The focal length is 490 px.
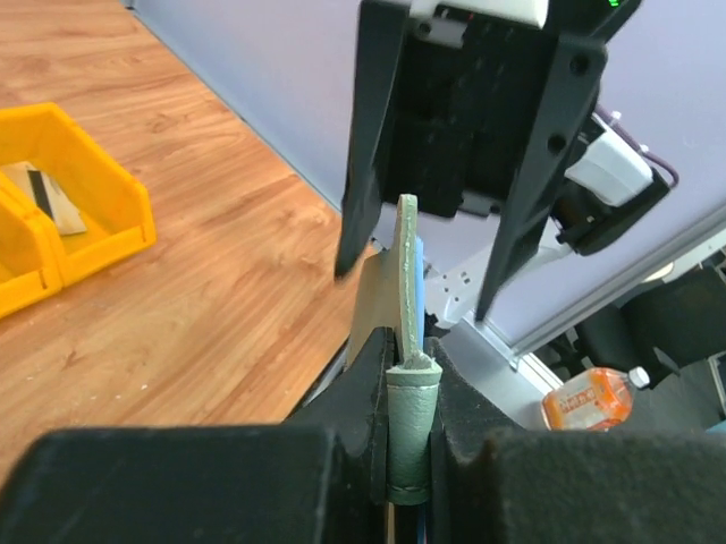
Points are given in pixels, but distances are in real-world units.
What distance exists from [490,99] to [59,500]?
0.224m

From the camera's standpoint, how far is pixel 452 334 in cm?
90.7

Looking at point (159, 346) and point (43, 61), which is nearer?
point (159, 346)

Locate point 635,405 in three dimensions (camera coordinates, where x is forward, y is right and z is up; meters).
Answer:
(3.065, 1.815, -0.888)

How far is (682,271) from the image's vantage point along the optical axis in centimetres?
285.8

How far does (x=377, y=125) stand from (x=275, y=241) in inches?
22.76

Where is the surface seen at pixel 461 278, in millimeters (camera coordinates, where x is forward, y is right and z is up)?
(619, 127, -8)

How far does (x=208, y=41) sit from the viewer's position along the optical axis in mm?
949

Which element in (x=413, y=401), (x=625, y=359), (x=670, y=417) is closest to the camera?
(x=413, y=401)

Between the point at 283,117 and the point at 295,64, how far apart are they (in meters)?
0.104

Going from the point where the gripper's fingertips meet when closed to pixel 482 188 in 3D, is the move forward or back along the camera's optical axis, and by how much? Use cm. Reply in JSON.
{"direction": "forward", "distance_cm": 10.1}

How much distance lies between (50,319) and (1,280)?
0.183ft

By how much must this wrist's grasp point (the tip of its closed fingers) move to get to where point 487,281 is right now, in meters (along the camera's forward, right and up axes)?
(0.045, 0.035, 0.016)

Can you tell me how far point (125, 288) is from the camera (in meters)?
0.582

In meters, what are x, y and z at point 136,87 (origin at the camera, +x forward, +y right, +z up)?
(0.792, -0.346, 0.284)

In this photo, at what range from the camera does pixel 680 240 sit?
2.479ft

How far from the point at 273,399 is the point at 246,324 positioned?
105 millimetres

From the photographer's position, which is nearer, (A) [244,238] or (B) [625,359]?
(A) [244,238]

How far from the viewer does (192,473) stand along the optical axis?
0.110 feet

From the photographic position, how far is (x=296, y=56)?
2.931 feet

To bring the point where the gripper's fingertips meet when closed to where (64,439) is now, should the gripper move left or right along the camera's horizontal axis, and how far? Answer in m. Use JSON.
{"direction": "left", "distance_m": 0.036}

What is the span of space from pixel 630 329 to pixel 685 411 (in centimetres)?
167.6

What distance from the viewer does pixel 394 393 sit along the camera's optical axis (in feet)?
0.311

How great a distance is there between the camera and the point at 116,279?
22.94 inches

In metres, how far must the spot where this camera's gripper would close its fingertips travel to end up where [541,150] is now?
0.106

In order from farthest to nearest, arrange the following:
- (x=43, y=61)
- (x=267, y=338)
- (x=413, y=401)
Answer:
(x=43, y=61) → (x=267, y=338) → (x=413, y=401)

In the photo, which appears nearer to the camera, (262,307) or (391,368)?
(391,368)
